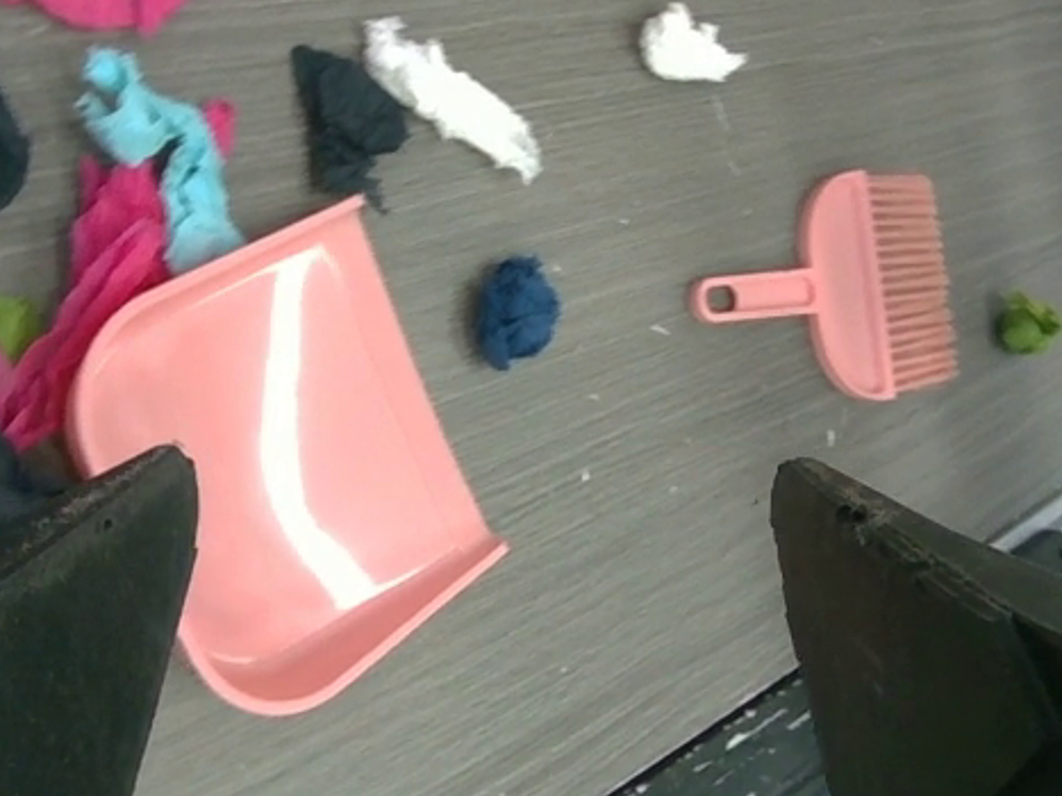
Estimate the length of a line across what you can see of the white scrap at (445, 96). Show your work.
Actual span ≈ 8.5 cm
Opposite edges: (365, 25), (535, 176)
Span in the image = √((535 - 365)² + (176 - 25)²) = 227 px
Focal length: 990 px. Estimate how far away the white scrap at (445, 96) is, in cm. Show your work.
Depth = focal length · actual span / span in the image = 990 · 8.5 / 227 = 37.1 cm
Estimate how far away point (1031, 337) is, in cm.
57.2
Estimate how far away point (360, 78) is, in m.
0.353
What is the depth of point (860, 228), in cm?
50.6
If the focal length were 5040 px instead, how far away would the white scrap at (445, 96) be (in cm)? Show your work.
Depth = focal length · actual span / span in the image = 5040 · 8.5 / 227 = 188.7 cm
